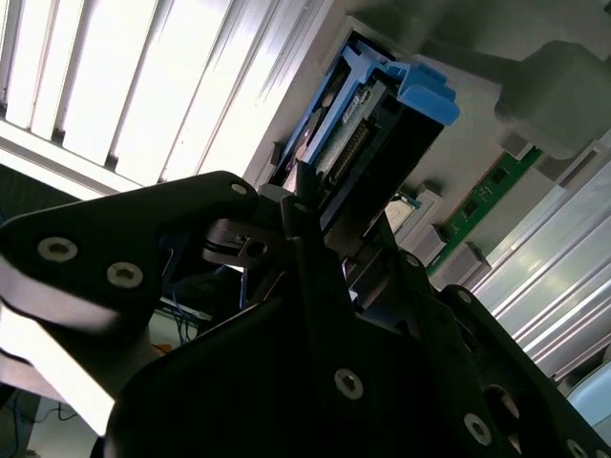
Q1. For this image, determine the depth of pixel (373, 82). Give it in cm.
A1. around 13.4 cm

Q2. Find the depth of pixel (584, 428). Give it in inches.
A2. around 3.4 in

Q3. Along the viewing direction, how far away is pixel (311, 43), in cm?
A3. around 23.7 cm

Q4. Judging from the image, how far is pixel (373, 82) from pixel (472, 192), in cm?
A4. around 17.7 cm

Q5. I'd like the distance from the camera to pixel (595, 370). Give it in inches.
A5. around 13.5 in

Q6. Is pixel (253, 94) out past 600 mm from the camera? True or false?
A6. false

